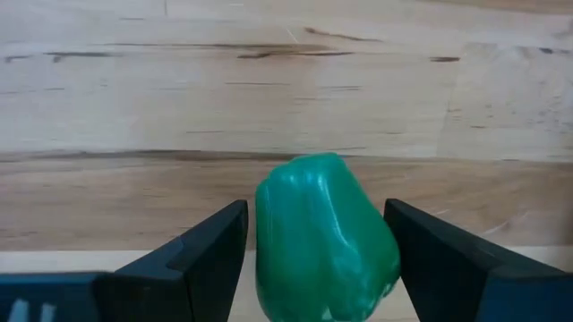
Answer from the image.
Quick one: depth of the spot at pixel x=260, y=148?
approximately 11 cm
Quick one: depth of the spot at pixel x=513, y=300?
approximately 5 cm
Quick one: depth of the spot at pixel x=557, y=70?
approximately 11 cm
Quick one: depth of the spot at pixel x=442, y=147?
approximately 11 cm
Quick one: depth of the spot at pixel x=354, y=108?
approximately 11 cm
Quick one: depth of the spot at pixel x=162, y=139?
approximately 11 cm
